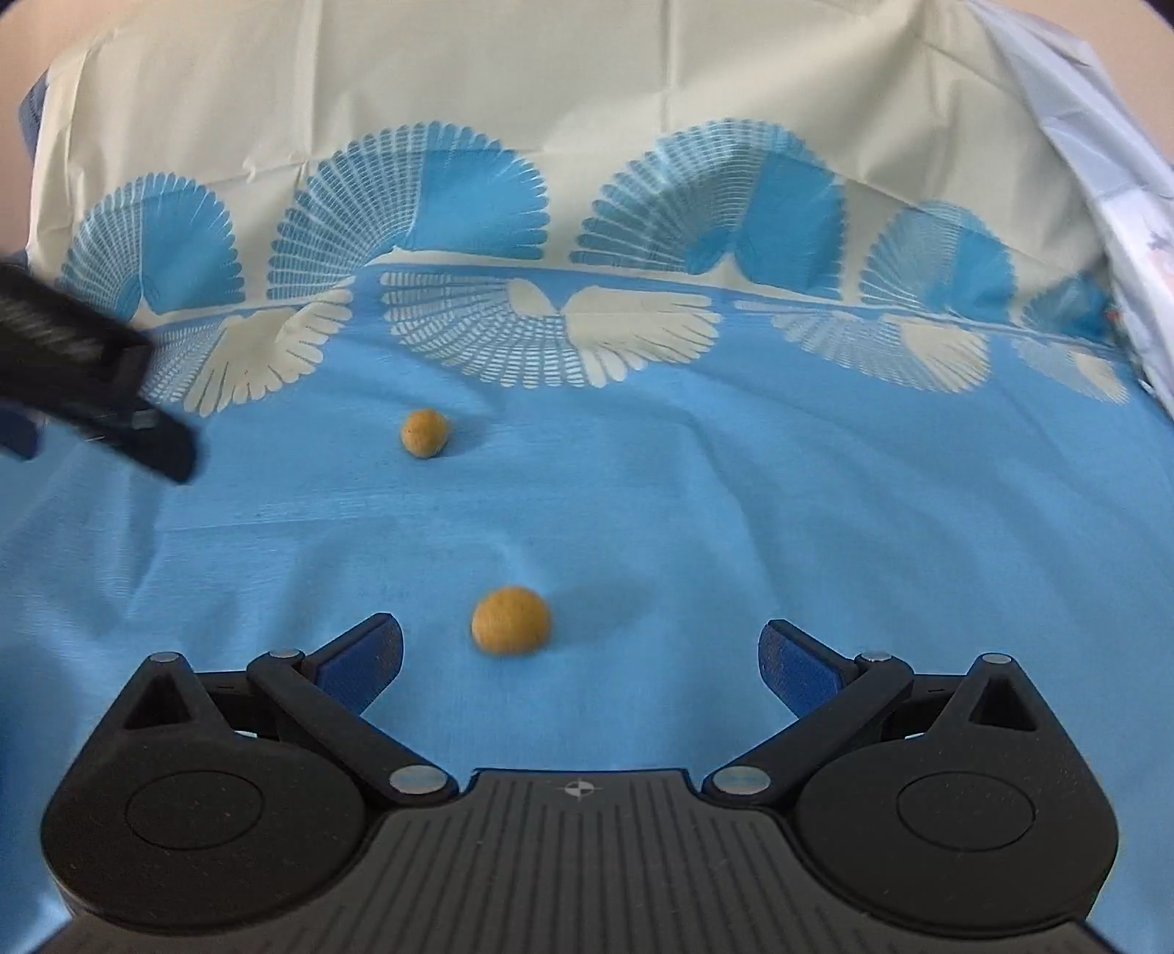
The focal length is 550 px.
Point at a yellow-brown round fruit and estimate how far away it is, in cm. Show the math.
Pixel: (511, 621)
Opposite edges: (472, 620), (550, 620)
Size in the image = 550 - 472 = 78 px
Actual size ~ 2.9 cm
Distance from the camera = focal length * actual size / size in the image = 550 * 2.9 / 78 = 20.4 cm
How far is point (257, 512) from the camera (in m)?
0.251
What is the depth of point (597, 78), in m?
0.379
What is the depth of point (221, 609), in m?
0.202
